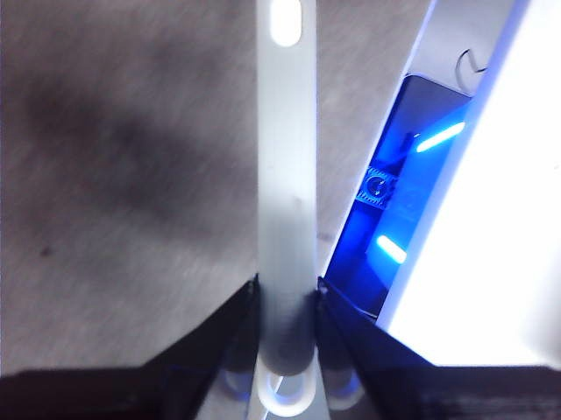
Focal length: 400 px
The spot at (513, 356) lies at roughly 24.1 cm from the camera.
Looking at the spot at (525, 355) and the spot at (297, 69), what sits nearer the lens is the spot at (297, 69).
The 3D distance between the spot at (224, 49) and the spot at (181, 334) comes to 16.6 cm.
